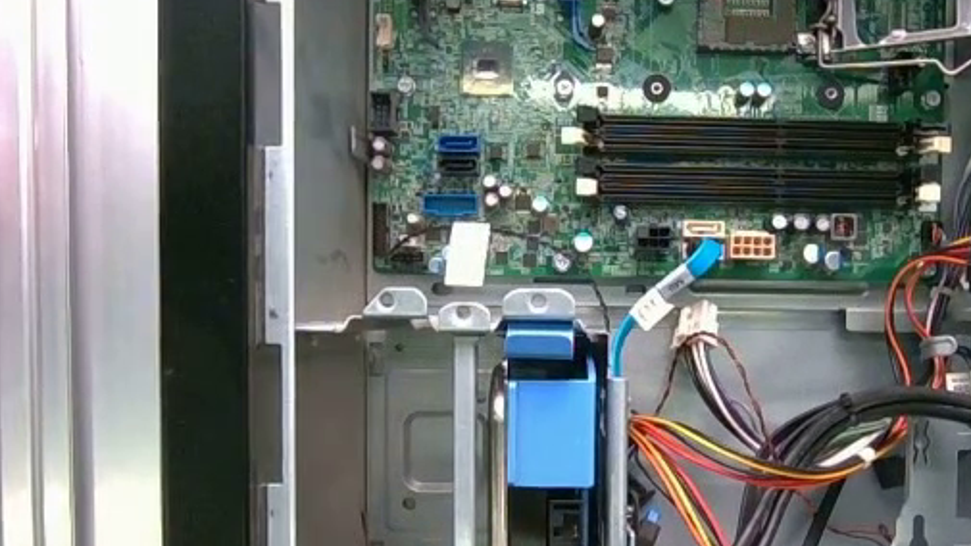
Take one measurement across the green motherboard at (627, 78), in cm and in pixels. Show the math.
Physical size ≈ 24.3 cm
Edges: (372, 78), (943, 78)
Apparent size = 943 - 372 = 571 px
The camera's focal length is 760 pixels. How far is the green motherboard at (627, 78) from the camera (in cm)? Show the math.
Distance from the camera = focal length * physical size / apparent size = 760 * 24.3 / 571 = 32.3 cm
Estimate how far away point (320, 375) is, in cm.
26.9
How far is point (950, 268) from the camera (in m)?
0.32
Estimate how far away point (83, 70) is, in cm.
32.9
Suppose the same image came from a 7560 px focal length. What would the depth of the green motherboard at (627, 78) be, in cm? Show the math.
Distance from the camera = focal length * physical size / apparent size = 7560 * 24.3 / 571 = 321.7 cm
